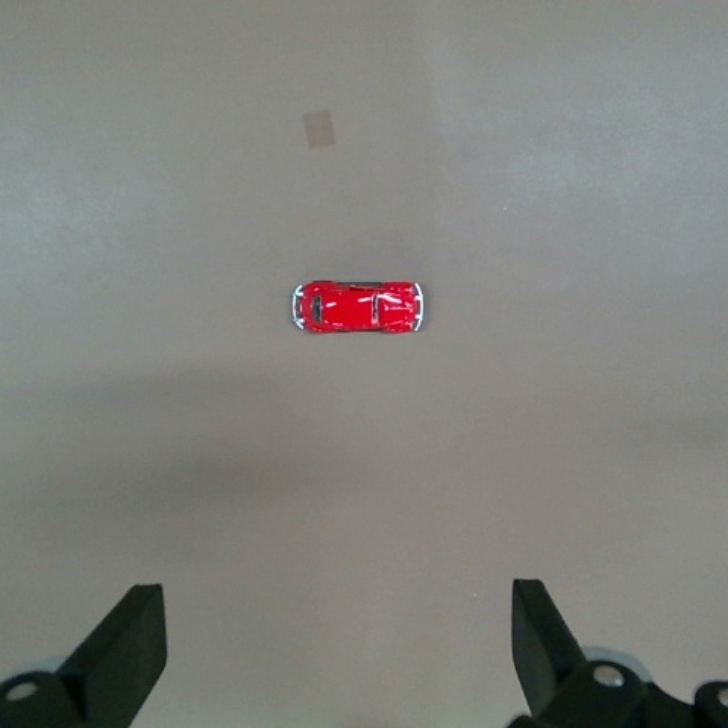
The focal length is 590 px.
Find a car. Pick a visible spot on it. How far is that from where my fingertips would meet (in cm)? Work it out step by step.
Where the fingertips would meet: pixel (342, 592), depth: about 16.4 cm
Car: pixel (325, 307), depth: about 52.4 cm
Forward = object depth - fingertip depth = 52.4 - 16.4 = 36.0 cm
Right of the fingertips: about -3.8 cm
Down from the fingertips: about -11.9 cm
Straight-line distance = sqrt(forward^2 + right^2 + down^2) = sqrt(36.0^2 + (-3.8)^2 + (-11.9)^2) = 38.1 cm
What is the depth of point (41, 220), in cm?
52.4
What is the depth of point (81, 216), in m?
0.523
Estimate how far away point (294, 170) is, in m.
0.513
